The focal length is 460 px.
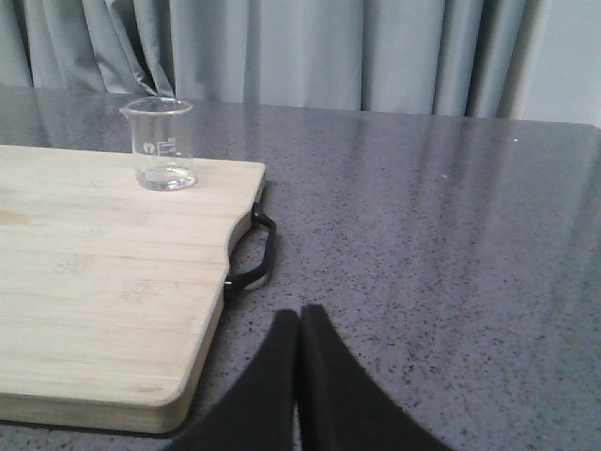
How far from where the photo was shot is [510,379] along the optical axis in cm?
22.0

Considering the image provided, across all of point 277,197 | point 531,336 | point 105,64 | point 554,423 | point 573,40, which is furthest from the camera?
point 105,64

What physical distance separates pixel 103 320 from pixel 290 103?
57.6 cm

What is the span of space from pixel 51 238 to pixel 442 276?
243mm

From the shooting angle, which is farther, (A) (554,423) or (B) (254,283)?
(B) (254,283)

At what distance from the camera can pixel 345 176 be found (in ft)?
1.493

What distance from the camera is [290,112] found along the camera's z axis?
0.683 metres

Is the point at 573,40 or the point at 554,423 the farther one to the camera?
the point at 573,40

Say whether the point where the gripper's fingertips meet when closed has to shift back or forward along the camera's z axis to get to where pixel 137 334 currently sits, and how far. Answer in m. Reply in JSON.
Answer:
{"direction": "forward", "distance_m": 0.088}

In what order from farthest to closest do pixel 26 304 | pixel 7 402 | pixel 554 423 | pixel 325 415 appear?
pixel 26 304 → pixel 554 423 → pixel 7 402 → pixel 325 415

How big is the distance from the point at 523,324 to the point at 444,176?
0.235 m

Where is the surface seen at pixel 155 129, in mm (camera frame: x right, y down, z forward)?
(-106, -62, 331)

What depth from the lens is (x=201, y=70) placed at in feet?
2.352

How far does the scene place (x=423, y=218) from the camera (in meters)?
0.376

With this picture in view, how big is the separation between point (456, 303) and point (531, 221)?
0.503 ft

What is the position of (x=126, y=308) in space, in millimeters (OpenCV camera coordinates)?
(-85, 44, 220)

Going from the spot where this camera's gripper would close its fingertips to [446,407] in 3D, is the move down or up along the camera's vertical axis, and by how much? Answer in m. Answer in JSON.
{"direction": "down", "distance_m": 0.052}

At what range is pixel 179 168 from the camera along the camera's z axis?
35.6cm

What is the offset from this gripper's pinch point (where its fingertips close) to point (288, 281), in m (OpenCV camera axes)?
(-0.010, 0.009, 0.166)

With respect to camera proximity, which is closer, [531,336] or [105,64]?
[531,336]

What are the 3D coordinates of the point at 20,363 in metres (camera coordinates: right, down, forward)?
(-0.114, 0.059, 0.186)

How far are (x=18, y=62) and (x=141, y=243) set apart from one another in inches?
24.62

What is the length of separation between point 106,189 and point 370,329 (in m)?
0.227

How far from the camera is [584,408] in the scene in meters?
0.206

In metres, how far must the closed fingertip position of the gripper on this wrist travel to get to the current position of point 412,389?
0.116

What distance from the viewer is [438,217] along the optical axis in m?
0.379

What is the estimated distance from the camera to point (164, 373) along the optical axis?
185 millimetres
